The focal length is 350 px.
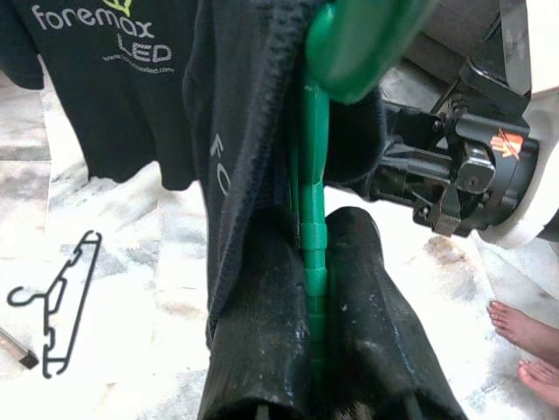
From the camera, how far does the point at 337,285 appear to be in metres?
0.07

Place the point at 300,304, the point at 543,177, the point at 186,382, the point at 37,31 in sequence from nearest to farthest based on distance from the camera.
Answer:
the point at 300,304
the point at 543,177
the point at 37,31
the point at 186,382

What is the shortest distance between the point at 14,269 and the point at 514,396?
1277 mm

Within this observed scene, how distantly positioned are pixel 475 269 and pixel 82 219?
1.12 m

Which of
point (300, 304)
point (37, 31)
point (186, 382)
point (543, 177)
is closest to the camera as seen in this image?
point (300, 304)

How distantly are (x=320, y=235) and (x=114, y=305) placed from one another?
2.997ft

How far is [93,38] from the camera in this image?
58.6 centimetres

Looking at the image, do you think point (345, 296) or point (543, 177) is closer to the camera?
point (345, 296)

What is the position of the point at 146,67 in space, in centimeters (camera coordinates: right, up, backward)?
(-23.2, 25.5, -61.6)

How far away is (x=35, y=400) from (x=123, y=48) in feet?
2.42

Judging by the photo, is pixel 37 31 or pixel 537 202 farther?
pixel 37 31

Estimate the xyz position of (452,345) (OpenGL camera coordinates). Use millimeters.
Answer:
(441, -336, -885)

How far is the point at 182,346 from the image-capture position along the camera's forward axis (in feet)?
2.70

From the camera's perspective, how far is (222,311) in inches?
2.56

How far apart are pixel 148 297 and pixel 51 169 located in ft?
1.77

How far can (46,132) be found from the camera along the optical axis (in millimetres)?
1148

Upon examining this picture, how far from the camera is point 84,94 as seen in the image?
679 millimetres

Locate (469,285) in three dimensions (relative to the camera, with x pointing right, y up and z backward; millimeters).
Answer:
(533, -203, -972)

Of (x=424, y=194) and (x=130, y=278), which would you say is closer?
(x=424, y=194)

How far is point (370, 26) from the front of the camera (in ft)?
0.20

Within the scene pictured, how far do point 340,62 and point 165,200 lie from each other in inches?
40.04

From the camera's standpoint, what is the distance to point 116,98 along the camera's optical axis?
69.1 cm

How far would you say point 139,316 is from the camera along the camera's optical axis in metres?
0.85
